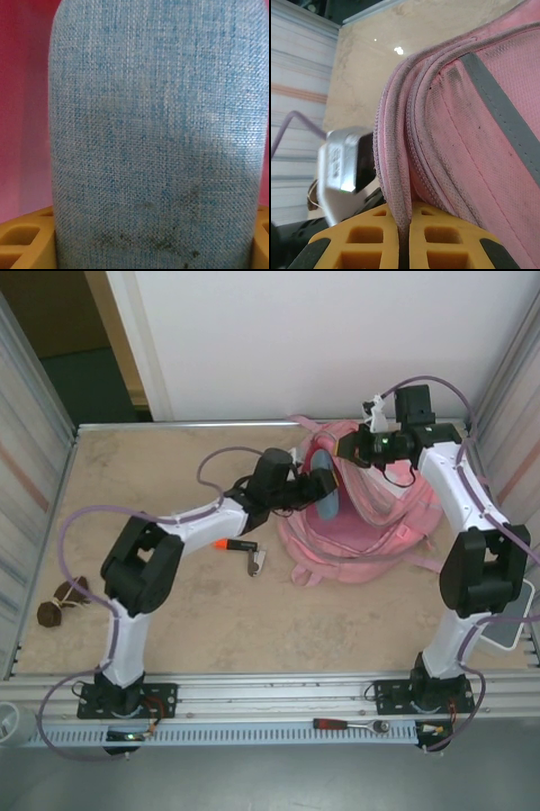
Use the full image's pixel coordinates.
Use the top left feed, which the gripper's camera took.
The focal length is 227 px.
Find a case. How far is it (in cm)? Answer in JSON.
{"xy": [159, 124], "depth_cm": 5.7}
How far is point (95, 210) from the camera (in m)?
0.062
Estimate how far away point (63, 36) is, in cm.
6.1
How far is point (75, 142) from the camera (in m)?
0.061
